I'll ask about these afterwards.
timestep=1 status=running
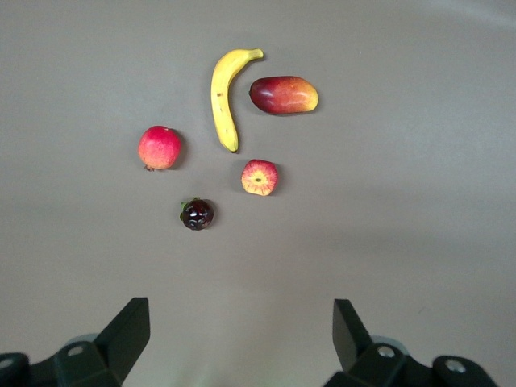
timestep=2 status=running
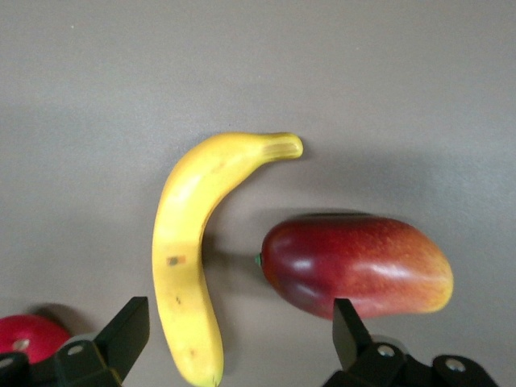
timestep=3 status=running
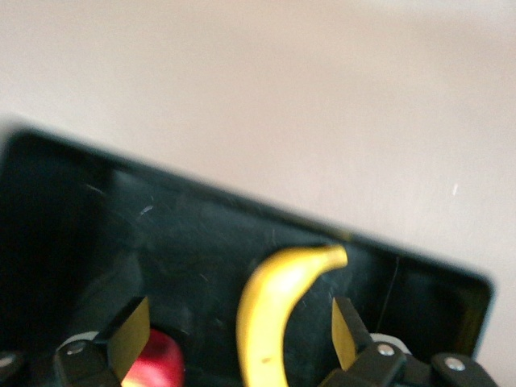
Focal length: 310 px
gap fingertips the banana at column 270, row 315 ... 9.0 cm
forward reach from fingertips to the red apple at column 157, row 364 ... 5.5 cm
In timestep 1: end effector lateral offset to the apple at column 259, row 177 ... right 0.7 cm
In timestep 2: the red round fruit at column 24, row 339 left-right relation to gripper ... left
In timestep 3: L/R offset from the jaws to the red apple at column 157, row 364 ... left 6.4 cm
